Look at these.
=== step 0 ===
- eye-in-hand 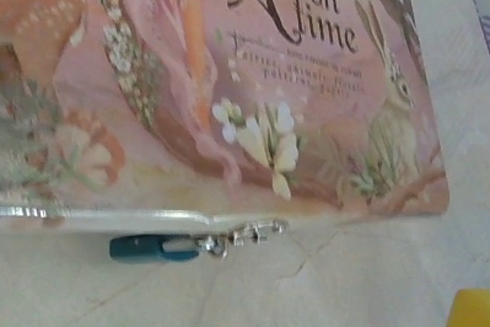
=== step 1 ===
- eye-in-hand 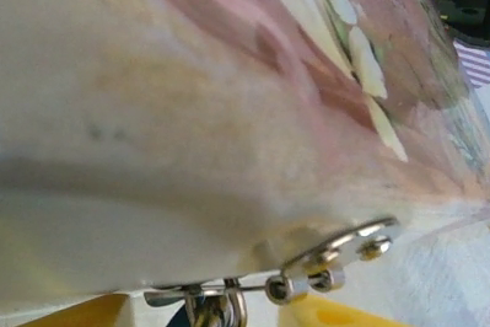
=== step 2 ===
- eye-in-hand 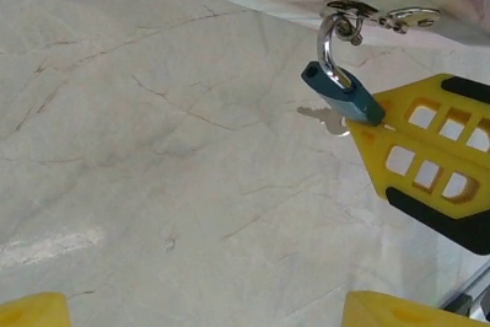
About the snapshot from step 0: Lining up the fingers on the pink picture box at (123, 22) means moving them twenty-one millimetres left and forty-three millimetres up.
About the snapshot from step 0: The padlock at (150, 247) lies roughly eighty-four millimetres from the fingertips.
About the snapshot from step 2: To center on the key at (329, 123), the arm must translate right.
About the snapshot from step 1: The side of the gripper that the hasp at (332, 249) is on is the right.
